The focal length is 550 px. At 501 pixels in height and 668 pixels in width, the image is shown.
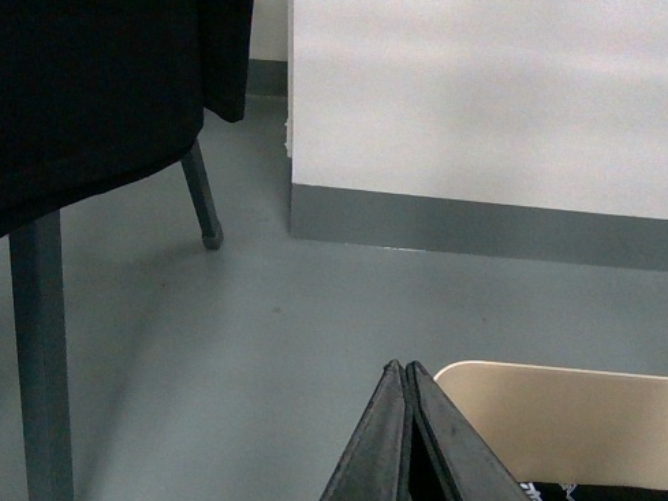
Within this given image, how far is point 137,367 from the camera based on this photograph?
0.801 meters

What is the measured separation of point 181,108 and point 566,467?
1.754ft

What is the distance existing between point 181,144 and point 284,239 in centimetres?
77.1

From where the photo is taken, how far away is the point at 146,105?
35.1 cm

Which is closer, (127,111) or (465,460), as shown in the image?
(465,460)

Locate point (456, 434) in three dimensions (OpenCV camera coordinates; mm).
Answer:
(18, 26, 76)

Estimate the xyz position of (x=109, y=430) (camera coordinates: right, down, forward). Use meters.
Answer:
(-0.293, 0.236, 0.705)

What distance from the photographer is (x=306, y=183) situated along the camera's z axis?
1073mm

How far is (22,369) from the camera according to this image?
458 mm

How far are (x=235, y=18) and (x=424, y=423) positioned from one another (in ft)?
1.295

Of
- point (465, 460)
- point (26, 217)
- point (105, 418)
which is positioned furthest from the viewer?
point (105, 418)

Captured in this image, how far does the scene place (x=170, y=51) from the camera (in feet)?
1.179

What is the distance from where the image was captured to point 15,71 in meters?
0.283

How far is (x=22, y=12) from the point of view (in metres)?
0.277

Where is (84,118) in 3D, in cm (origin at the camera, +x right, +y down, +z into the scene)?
(-14.4, -7.6, 31.9)

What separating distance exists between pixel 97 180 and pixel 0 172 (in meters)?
0.056

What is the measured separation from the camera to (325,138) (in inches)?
40.11

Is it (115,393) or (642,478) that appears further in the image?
(115,393)

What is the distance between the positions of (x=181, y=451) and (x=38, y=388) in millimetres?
271

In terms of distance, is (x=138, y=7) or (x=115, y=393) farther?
(x=115, y=393)

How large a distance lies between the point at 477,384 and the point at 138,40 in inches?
16.28

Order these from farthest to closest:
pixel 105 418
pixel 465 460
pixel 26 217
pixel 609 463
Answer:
1. pixel 105 418
2. pixel 609 463
3. pixel 26 217
4. pixel 465 460

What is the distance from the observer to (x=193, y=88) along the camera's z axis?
1.289ft
